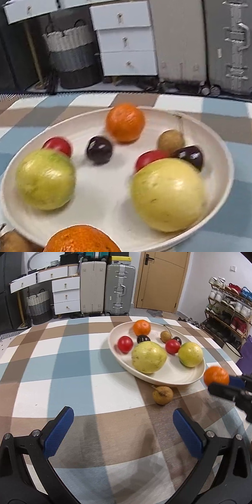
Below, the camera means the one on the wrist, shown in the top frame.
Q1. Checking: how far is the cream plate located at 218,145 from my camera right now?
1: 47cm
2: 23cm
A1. 2

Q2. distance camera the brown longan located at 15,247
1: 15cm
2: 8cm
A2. 1

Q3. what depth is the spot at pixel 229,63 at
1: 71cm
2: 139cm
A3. 2

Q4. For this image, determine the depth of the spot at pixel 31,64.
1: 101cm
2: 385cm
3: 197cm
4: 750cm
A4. 3

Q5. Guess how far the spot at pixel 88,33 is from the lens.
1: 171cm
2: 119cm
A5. 1

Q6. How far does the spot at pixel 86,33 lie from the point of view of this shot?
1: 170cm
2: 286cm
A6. 1

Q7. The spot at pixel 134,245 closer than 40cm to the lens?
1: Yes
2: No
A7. 1

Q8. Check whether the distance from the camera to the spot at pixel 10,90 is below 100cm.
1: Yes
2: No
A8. 2

